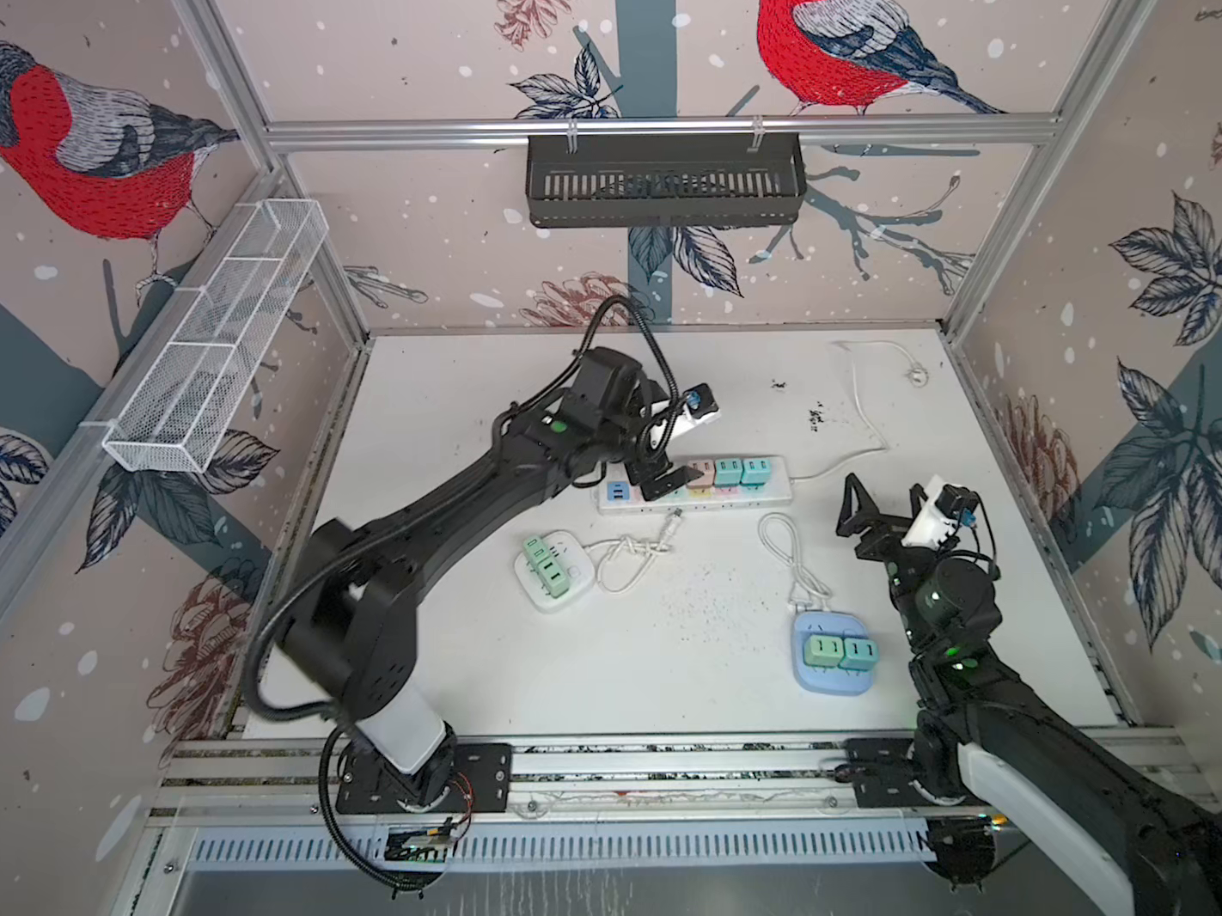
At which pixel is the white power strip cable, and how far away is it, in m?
(850, 426), 1.083 m
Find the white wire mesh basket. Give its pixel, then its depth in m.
(204, 352), 0.778 m
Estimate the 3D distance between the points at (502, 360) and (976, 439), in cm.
86.2
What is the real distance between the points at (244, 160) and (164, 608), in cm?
63.9
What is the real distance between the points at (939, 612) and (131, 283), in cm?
96.7
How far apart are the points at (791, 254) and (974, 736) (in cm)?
80.6
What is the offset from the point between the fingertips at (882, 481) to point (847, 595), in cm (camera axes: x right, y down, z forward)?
-2.1, 17.2, 6.6
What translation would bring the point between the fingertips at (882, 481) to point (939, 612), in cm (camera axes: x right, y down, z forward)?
-1.8, 10.3, -18.4
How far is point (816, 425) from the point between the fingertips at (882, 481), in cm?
27.0
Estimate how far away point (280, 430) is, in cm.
102.0
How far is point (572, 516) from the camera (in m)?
0.970
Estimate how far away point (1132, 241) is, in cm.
80.5
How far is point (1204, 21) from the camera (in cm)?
71.3
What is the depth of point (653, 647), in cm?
86.5
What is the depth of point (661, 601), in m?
0.888
